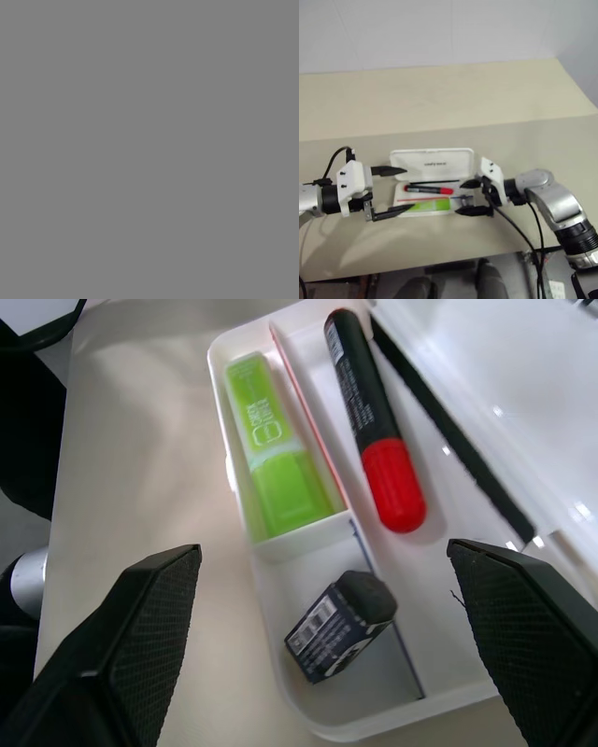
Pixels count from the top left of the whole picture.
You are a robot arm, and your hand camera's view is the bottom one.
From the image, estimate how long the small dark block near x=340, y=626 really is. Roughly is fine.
3cm

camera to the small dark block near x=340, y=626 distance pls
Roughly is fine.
9cm

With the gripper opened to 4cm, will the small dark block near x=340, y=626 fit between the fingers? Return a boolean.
True

